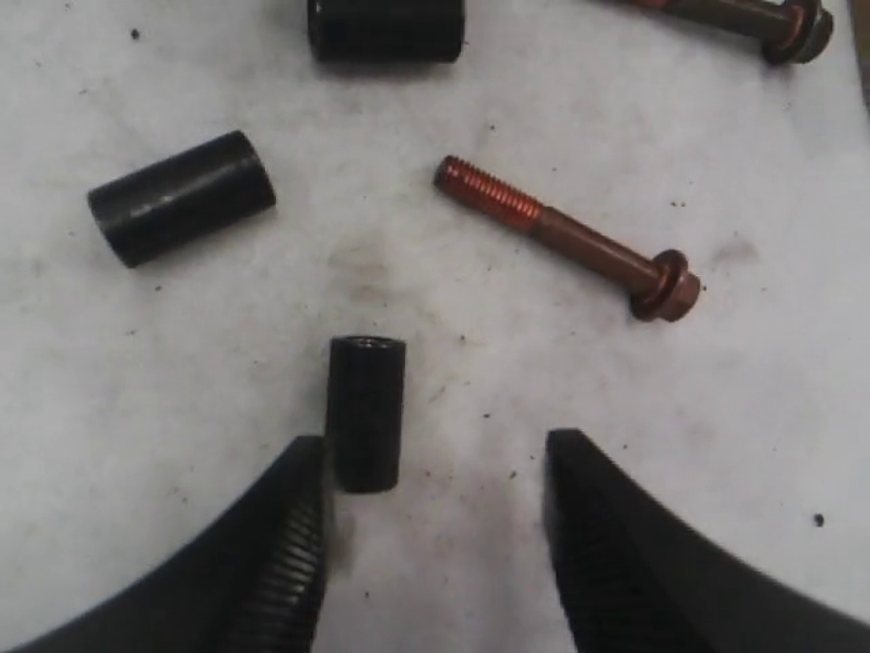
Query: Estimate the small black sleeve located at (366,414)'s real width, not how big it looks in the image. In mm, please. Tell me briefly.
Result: Width-wise, the small black sleeve located at (366,414) comes in at 17 millimeters.
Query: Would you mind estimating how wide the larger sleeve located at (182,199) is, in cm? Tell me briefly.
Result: Side to side, the width of the larger sleeve located at (182,199) is about 1.6 centimeters.
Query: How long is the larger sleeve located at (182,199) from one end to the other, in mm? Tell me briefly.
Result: End to end, the larger sleeve located at (182,199) spans about 33 millimeters.
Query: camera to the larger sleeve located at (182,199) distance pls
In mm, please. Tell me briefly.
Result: In this image, the depth of the larger sleeve located at (182,199) is roughly 133 millimeters.
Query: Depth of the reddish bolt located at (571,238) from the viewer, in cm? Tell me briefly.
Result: In camera coordinates, the reddish bolt located at (571,238) has a depth of 16.4 centimeters.
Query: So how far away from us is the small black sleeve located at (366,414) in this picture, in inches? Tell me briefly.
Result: The small black sleeve located at (366,414) sits 5.8 inches from the camera.
